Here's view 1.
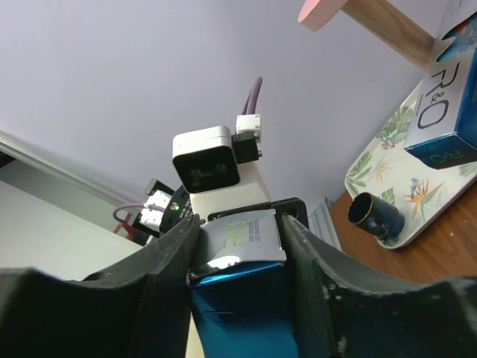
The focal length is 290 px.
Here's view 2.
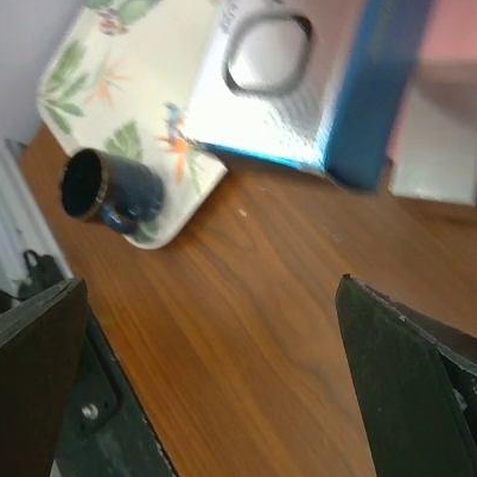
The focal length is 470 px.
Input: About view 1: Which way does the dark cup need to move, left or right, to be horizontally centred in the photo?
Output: Left.
